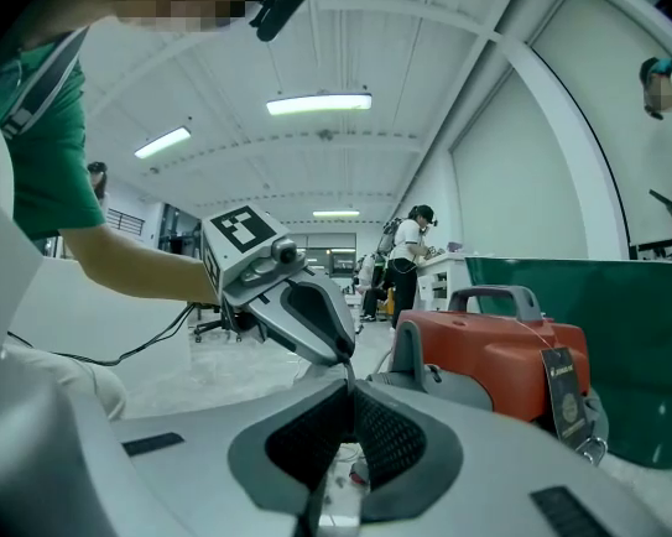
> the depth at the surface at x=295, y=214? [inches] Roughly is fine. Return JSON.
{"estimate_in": 199}
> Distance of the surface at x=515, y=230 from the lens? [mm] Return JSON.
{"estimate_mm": 1232}
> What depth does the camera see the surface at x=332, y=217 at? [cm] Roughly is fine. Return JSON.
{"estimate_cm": 492}
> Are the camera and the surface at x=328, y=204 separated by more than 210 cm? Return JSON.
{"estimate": true}
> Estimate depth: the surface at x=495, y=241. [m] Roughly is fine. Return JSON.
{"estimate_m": 1.50}
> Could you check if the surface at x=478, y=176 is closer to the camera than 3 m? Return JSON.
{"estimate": true}
